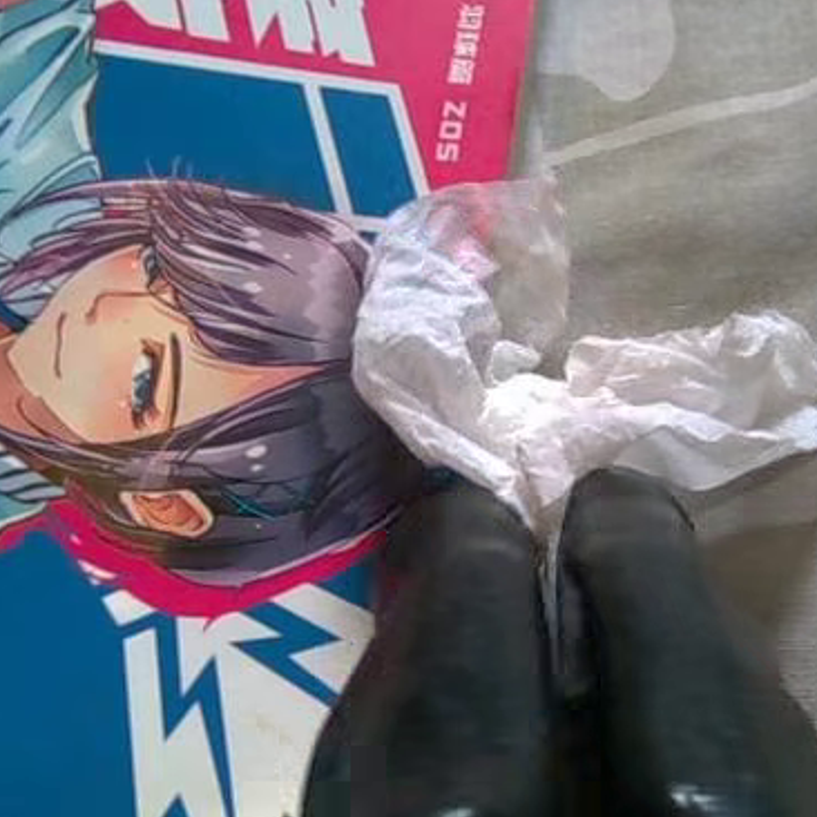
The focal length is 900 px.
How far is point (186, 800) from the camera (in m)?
0.089
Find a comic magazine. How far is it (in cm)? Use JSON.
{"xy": [110, 485], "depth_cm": 9.8}
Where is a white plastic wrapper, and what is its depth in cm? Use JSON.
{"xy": [463, 364], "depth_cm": 10.4}
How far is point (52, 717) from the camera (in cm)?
8.9
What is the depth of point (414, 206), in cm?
11.4
